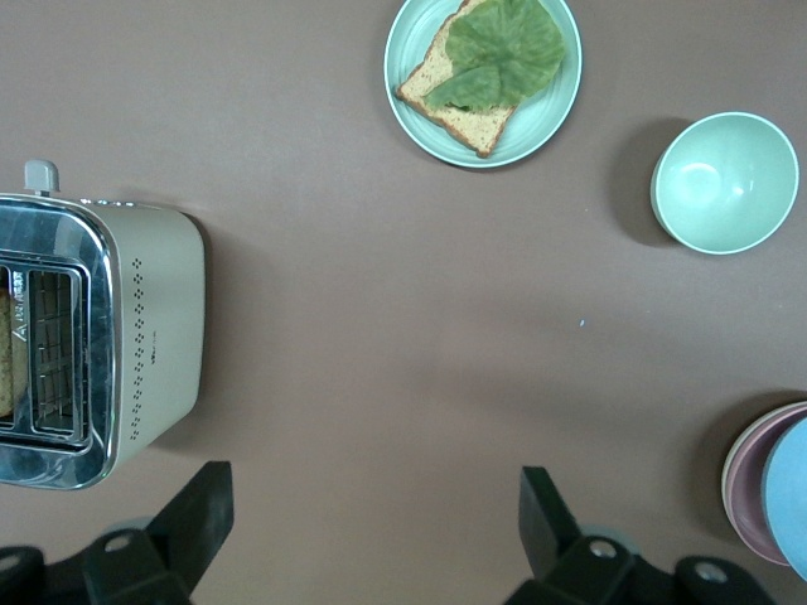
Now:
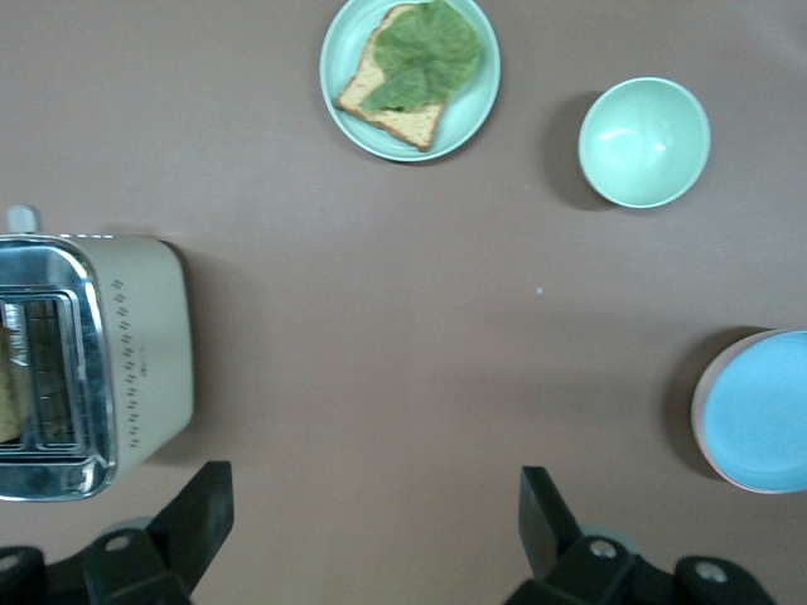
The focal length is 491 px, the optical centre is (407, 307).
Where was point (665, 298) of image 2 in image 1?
[713, 349]
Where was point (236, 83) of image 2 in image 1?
[288, 53]
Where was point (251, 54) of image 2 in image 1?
[309, 23]
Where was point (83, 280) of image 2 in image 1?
[100, 256]
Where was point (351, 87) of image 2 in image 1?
[415, 76]
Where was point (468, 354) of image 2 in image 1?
[496, 379]
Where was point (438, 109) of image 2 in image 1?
[506, 113]
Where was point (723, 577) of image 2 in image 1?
on the gripper
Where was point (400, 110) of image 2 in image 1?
[465, 109]
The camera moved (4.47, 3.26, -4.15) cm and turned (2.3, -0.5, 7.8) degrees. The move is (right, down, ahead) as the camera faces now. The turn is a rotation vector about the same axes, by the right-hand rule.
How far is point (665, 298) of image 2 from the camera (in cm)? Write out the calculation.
In image 1: (713, 349)
Lens distortion: small
With the camera's turn undone = (713, 349) rotated by (-2.3, 0.5, -7.8) degrees = (724, 327)
Shift in x = 724 - 665 = 59 px
Pixels from centre = 724 - 407 = 317 px
Depth = (focal length * move right - pixels from centre * move ahead) / shift = (491 * 4.47 - 317 * (-4.15)) / 59 = (2194.77 - (-1315.55)) / 59 = 3510.32 / 59 = 59.5 cm
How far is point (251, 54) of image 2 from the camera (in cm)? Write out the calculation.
In image 1: (309, 23)
Lens distortion: small
With the camera's turn undone = (309, 23) rotated by (-2.3, 0.5, -7.8) degrees = (280, 64)
Shift in x = 280 - 251 = 29 px
Pixels from centre = 280 - 407 = -127 px
Depth = (focal length * move right - pixels from centre * move ahead) / shift = (491 * 4.47 - (-127) * (-4.15)) / 29 = (2194.77 - 527.05) / 29 = 1667.72 / 29 = 57.5 cm
